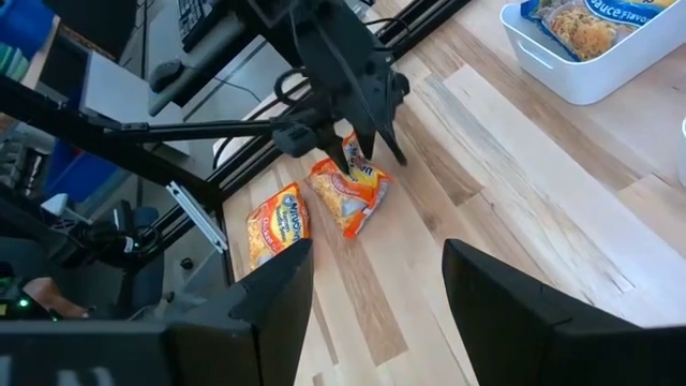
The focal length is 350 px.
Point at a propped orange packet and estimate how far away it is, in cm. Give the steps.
Location: (280, 219)
Endpoints: (249, 240), (305, 206)
Apparent size = sqrt((305 - 249)^2 + (240 - 206)^2) = 66 px
True size ≈ 10.3 cm
Distance = focal length * true size / apparent size = 350 * 10.3 / 66 = 54.6 cm
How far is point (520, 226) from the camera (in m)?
0.373
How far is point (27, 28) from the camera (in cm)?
184.3
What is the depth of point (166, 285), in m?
1.714
